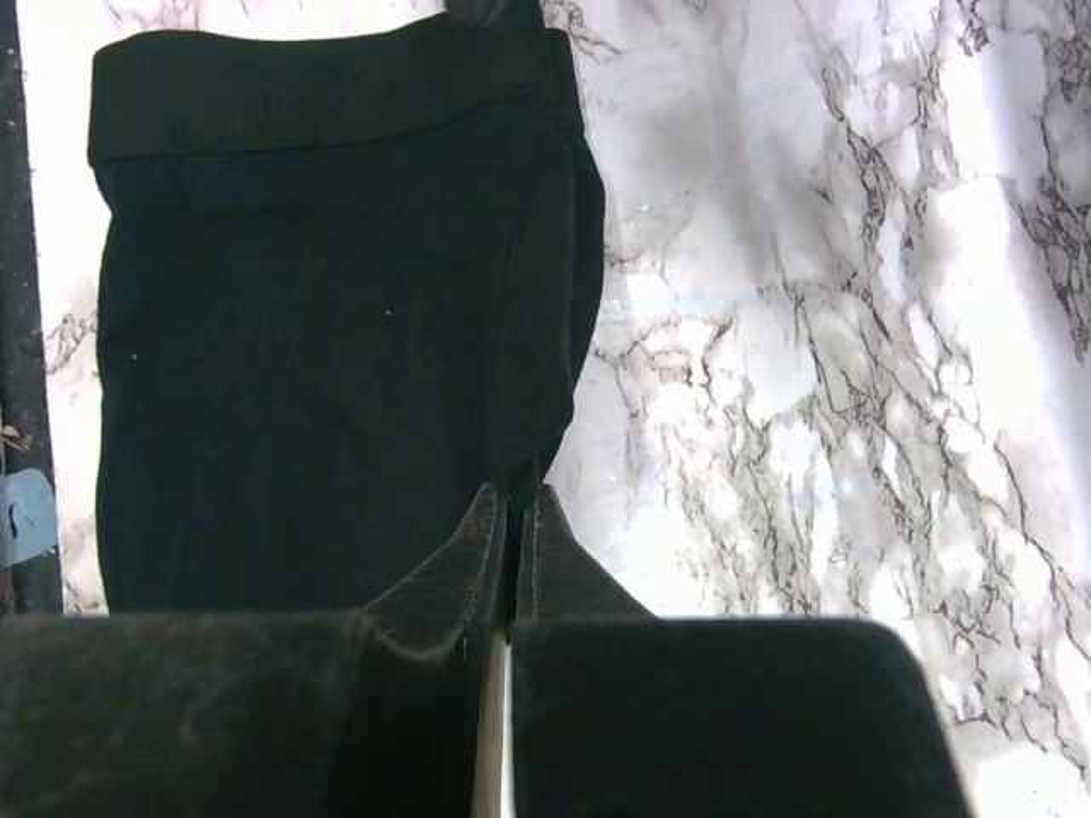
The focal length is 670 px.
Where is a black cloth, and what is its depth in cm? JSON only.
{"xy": [350, 285], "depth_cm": 23.0}
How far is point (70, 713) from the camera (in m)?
0.03
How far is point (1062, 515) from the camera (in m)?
0.24
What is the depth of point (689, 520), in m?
0.24
